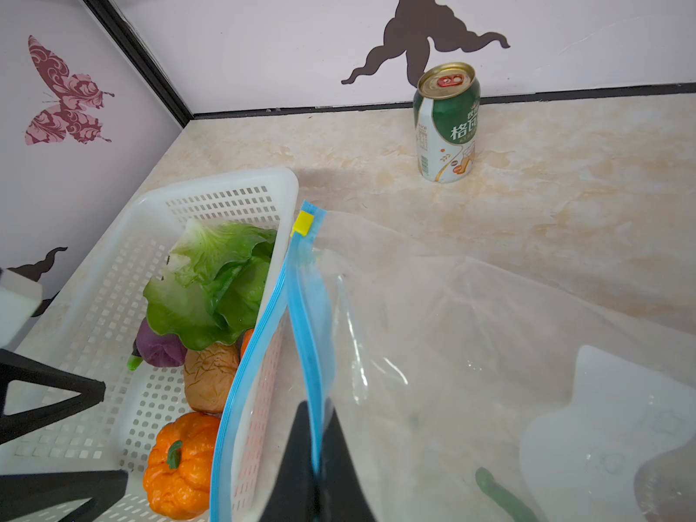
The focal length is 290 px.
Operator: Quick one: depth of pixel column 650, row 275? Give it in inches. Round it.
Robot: 11
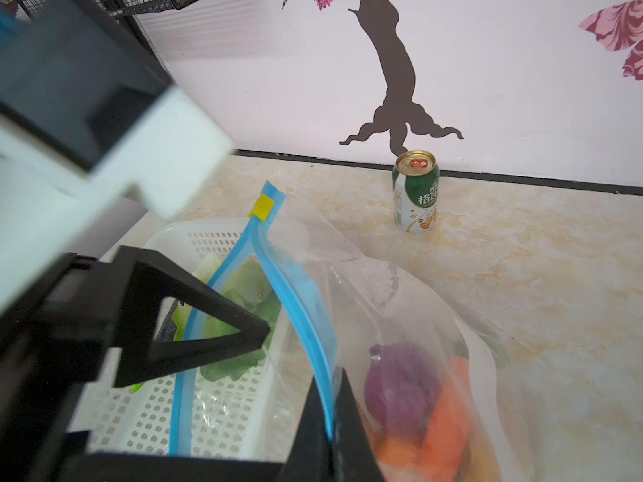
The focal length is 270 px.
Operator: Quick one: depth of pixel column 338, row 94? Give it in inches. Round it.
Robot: 21
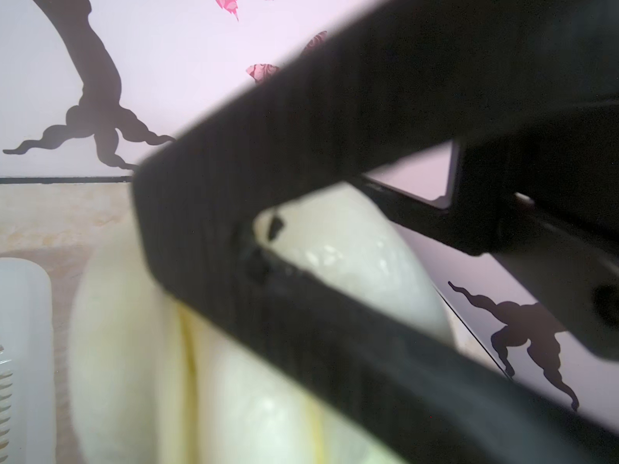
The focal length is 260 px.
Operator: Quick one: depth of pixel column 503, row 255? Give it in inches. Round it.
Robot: 4
